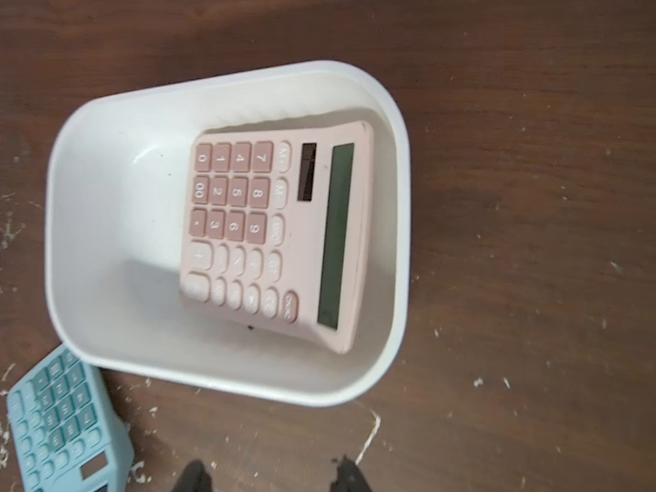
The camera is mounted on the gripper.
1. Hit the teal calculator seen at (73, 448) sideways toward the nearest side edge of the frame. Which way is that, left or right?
left
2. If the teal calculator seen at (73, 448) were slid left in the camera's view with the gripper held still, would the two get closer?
no
